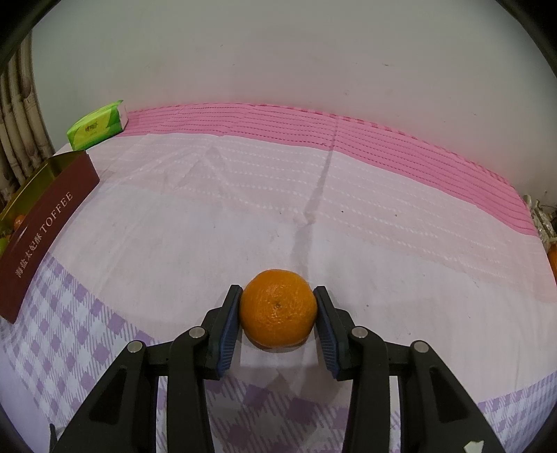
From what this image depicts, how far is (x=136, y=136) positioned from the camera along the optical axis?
0.291 m

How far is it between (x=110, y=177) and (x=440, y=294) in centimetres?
37.3

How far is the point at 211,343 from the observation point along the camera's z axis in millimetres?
72

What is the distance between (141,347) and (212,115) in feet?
1.201

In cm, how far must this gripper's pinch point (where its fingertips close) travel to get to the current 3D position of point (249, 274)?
2.4

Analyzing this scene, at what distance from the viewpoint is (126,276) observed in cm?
12.9

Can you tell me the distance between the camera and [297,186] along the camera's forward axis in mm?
194

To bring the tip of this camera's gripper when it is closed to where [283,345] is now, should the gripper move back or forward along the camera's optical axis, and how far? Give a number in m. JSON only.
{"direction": "back", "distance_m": 0.032}

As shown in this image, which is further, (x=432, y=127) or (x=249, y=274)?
(x=432, y=127)

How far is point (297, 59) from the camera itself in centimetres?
27.0

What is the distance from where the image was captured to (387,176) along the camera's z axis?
8.53 inches

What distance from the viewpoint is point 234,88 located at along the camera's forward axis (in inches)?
13.24

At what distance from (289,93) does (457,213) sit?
1.080ft

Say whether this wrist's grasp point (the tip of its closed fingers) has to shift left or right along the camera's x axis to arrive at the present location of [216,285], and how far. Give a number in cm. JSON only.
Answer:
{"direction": "left", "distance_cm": 4.0}

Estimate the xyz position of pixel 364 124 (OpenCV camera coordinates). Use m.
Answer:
(0.149, -0.194, 0.309)

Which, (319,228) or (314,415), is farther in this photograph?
(319,228)

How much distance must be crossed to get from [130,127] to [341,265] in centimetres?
47.3

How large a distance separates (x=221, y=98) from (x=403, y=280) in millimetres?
434

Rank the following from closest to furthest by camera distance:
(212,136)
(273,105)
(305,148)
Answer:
1. (305,148)
2. (212,136)
3. (273,105)

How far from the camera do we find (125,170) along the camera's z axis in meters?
0.218

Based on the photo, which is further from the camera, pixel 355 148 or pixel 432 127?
pixel 432 127

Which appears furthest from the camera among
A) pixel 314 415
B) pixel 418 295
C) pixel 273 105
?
pixel 273 105

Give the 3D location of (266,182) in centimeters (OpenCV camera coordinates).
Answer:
(-1.0, -5.1, 19.7)

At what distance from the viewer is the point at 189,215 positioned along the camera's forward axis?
16.9 cm

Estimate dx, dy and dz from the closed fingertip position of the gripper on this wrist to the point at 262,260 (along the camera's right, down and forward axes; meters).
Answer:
(-0.011, -0.021, 0.015)

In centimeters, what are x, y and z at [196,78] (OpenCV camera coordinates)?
(-16.4, -32.5, 32.9)

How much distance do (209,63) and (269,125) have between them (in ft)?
0.696
